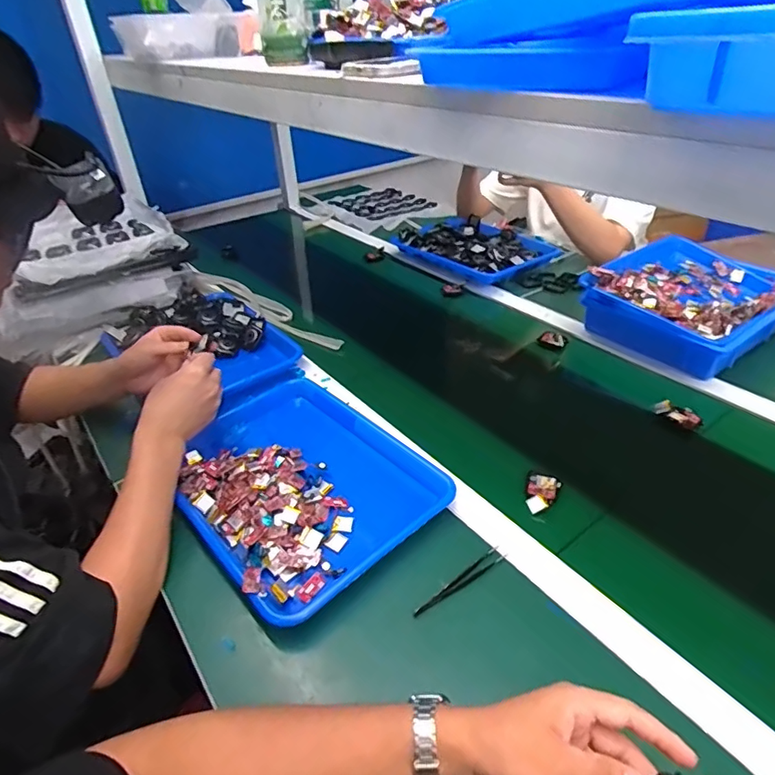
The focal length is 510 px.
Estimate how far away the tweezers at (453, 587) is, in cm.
51.8
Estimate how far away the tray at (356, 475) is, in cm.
64.8
